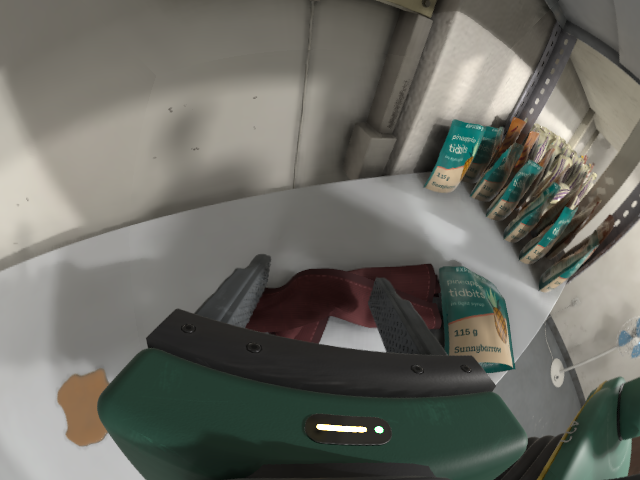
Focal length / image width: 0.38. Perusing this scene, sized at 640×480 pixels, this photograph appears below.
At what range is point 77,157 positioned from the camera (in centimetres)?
17.3

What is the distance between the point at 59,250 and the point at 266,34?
0.345 metres

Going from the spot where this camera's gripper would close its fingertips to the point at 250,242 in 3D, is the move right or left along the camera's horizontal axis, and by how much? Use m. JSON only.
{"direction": "left", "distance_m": 0.069}

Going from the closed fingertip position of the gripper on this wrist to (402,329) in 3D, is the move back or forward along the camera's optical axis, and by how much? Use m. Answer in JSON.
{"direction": "back", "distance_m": 0.068}

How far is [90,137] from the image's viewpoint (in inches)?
6.63

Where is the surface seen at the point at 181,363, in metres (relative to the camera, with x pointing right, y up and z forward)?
(-0.034, -0.030, 0.047)

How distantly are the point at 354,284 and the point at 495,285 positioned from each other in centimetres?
20.2

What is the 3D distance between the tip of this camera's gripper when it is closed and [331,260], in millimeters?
54

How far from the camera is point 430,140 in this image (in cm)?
31.6

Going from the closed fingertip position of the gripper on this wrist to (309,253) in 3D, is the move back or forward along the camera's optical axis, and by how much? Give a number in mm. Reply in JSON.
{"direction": "forward", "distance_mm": 52}

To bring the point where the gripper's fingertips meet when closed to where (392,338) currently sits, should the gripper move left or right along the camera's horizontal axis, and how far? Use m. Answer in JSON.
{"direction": "right", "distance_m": 0.040}

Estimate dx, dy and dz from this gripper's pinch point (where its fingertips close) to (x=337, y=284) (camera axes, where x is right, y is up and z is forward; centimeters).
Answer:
(1.3, -0.4, 0.8)

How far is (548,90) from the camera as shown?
0.245 meters

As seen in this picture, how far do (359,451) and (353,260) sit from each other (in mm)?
207

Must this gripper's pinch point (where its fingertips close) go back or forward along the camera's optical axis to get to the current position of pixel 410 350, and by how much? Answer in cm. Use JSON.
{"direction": "back", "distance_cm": 8.4}

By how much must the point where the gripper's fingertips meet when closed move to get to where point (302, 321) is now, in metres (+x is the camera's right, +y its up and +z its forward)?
(-0.013, -0.027, -0.016)

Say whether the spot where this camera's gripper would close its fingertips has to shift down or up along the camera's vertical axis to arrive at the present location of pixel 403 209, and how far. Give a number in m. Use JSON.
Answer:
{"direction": "up", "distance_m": 0.071}

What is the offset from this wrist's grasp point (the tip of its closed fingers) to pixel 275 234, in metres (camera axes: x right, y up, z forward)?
(-0.046, 0.037, 0.059)

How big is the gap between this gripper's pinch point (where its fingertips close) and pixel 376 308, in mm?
47

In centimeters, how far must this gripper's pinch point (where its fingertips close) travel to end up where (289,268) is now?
4.9
